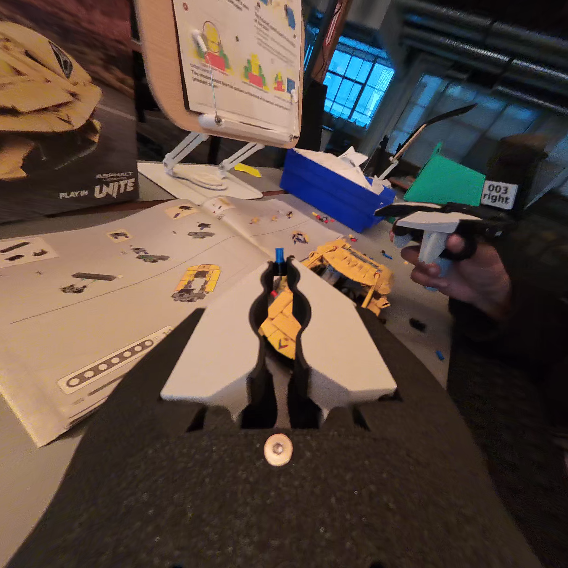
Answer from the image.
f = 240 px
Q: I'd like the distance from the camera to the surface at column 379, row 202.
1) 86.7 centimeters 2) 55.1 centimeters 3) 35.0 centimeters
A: 2
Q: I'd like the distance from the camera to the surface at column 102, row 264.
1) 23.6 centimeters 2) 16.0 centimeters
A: 1
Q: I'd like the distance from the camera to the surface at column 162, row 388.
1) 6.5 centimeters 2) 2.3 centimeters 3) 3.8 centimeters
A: 1
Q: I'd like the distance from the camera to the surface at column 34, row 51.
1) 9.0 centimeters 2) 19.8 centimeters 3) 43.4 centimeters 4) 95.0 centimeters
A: 2
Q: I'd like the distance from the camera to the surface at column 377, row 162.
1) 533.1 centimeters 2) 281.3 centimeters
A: 2
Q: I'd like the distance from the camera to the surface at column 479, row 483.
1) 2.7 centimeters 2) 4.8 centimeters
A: 2
